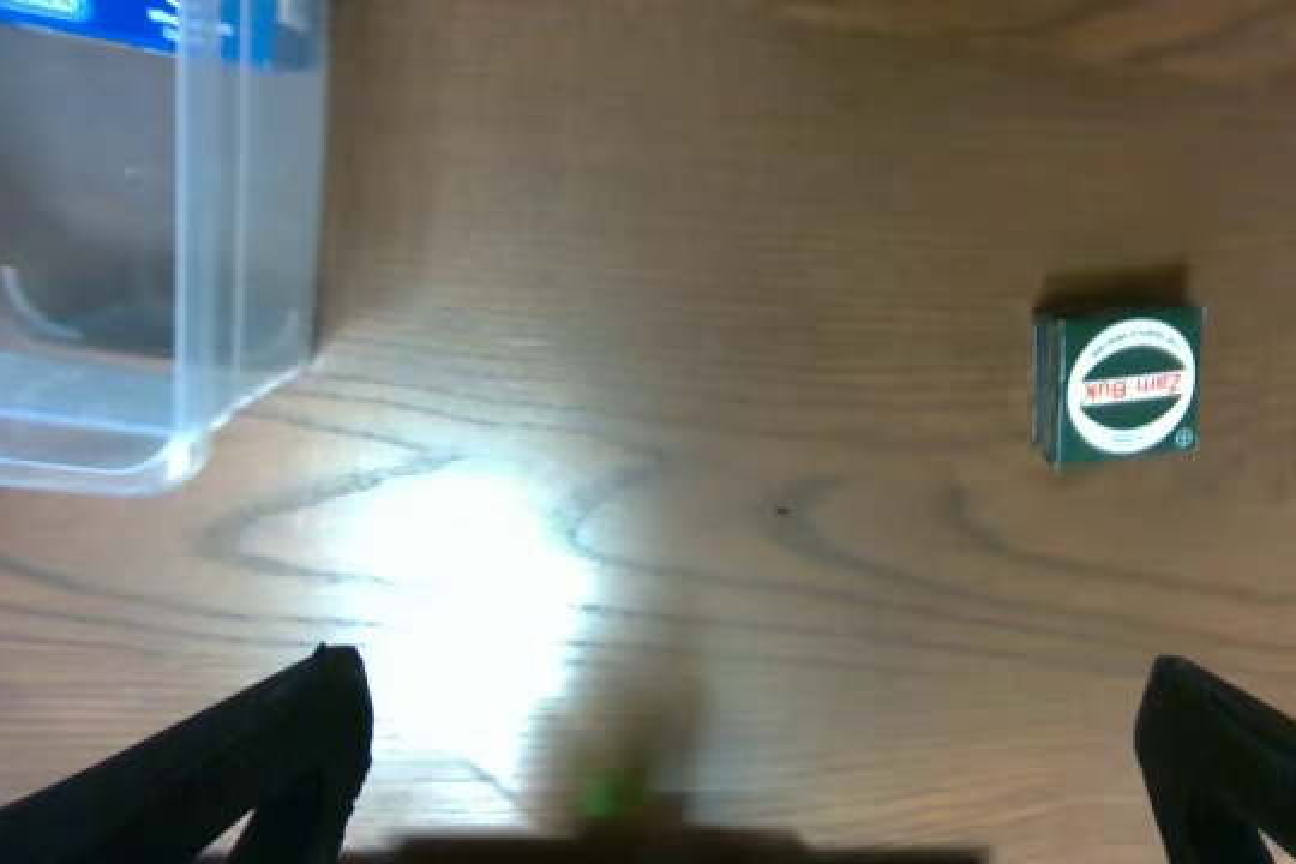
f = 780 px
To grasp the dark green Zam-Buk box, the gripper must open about 0.064 m.
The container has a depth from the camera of 0.276 m.
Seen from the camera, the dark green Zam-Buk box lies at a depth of 0.314 m.
